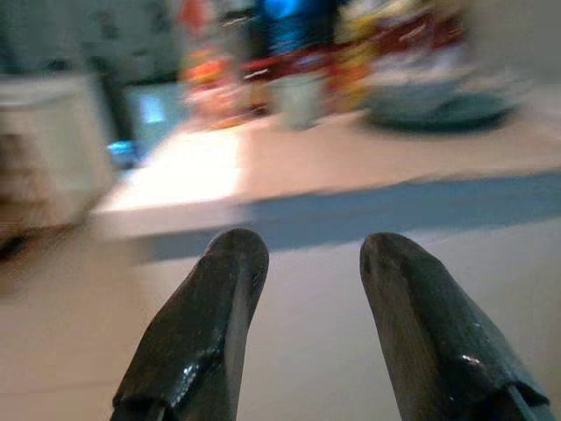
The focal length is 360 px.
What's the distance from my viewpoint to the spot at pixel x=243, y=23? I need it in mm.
Approx. 773 mm.
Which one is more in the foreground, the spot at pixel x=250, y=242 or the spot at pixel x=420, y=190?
The spot at pixel x=250, y=242.
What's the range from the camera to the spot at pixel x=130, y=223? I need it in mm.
Approx. 354 mm.
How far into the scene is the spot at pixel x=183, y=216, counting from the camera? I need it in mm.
Approx. 359 mm.
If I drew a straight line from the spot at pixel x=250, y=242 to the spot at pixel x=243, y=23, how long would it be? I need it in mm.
Approx. 804 mm.
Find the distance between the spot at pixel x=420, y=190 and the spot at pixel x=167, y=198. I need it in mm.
Approx. 257 mm.
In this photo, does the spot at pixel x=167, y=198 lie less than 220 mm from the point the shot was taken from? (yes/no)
No.
